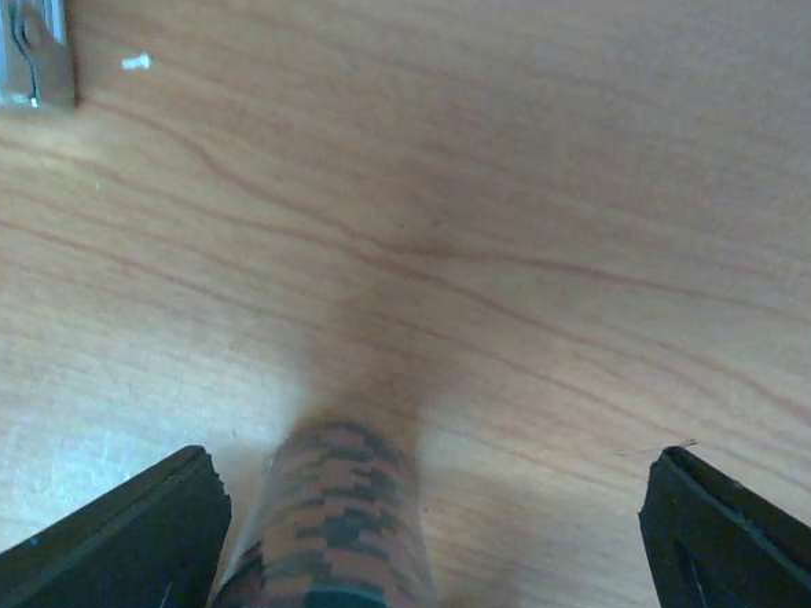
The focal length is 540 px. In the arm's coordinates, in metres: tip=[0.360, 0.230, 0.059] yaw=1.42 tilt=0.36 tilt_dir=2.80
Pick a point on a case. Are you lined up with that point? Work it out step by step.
Case: pixel (26, 37)
Where the gripper would land: (421, 396)
Gap right in the picture ≈ -0.084 m
Gap up in the picture ≈ 0.083 m
Picture right, in the arm's axes = (cos(yaw), sin(yaw)) = (cos(1.42), sin(1.42)) = (0.150, 0.989)
Picture up, in the arm's axes = (-sin(yaw), cos(yaw)) = (-0.989, 0.150)
Move = gap right * picture right + gap up * picture up = -0.084 * (0.150, 0.989) + 0.083 * (-0.989, 0.150) = (-0.095, -0.071) m
Target = tip + move = (0.360, 0.230) + (-0.095, -0.071) = (0.265, 0.159) m
Distance to move = sqrt((-0.095)^2 + (-0.071)^2) = 0.119 m
Lined up (within 0.02 m)? 0.119 >= 0.02, so no
